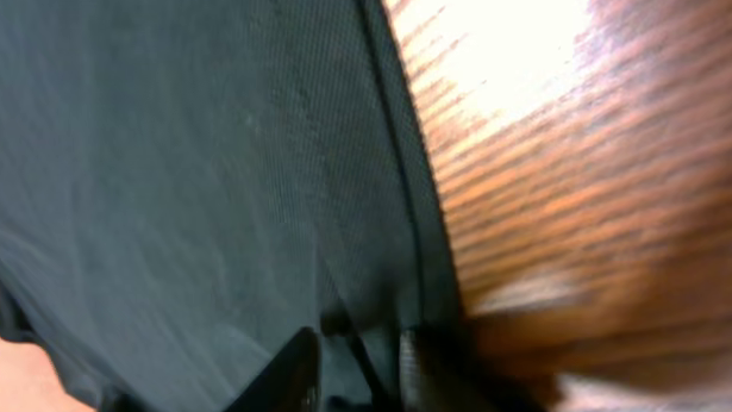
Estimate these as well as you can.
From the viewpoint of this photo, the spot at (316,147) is 0.085 m away.
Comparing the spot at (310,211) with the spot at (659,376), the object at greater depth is the spot at (310,211).
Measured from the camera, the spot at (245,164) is 0.102 m away.
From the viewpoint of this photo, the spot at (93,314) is 0.256 m away.
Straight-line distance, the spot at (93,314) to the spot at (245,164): 0.234 m.
